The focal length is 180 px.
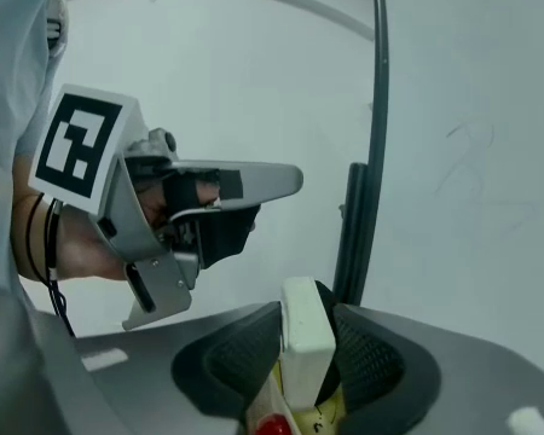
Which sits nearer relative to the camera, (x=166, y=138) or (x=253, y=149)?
(x=166, y=138)

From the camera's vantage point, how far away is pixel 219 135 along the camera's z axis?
0.69 meters

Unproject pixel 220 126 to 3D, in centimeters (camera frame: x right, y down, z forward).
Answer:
(-21.1, -35.3, 68.6)

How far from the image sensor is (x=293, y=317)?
10.3cm

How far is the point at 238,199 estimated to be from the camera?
4.89 inches

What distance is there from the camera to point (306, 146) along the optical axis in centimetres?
76.0

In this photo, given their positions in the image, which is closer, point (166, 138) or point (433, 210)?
point (433, 210)

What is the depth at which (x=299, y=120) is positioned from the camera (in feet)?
2.42

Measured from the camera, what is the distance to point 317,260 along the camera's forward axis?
84.7cm

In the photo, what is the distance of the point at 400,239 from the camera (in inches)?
5.07

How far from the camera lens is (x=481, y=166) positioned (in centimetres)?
6.4

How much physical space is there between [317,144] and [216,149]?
1.392 ft

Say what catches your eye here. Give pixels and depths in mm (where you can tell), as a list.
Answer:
- eraser (306, 348): 90 mm
- red marker cap (273, 431)

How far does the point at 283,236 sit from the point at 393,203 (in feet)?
2.19

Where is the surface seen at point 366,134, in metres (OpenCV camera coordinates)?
(0.472, -0.436, 0.805)

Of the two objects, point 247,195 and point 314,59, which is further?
point 314,59

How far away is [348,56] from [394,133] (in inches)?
39.81

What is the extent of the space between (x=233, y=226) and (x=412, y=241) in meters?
0.15
